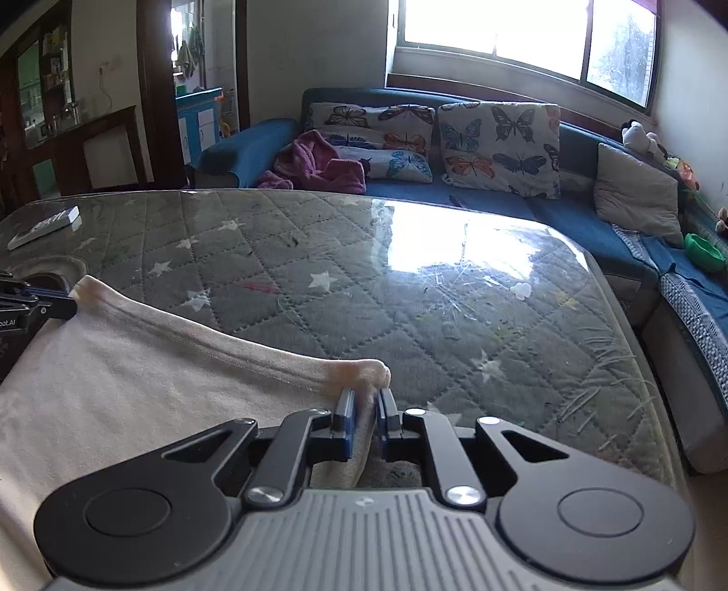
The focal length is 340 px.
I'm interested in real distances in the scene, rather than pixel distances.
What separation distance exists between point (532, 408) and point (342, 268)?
178 mm

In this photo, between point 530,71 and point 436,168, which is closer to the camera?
point 436,168

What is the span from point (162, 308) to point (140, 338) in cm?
3.7

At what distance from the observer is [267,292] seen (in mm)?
247

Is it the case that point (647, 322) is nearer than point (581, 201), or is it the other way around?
point (647, 322)

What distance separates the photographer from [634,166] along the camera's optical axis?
1.194 meters

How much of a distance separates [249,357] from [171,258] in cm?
17.0

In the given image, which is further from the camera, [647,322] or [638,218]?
[638,218]

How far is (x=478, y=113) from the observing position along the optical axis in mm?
1290

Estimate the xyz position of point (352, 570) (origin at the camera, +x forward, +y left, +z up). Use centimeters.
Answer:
(4.2, 0.2, -4.0)

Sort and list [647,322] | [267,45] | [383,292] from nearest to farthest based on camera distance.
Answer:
1. [383,292]
2. [647,322]
3. [267,45]

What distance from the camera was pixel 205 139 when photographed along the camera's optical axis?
268.1 cm

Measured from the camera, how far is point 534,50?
161.1cm

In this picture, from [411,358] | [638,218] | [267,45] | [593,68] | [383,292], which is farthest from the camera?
[593,68]

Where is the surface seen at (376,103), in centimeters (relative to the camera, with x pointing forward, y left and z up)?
(142.0, -5.6, 104.1)

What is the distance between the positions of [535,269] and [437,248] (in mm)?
96

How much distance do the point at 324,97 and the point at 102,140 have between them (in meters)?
1.802

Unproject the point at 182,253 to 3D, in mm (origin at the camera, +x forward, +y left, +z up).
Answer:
(289, 176, 60)

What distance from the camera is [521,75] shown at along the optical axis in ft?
5.491

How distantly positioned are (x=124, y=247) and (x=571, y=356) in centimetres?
43.9

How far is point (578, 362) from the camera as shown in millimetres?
202

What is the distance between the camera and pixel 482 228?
0.340m

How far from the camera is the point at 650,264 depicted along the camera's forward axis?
0.993m
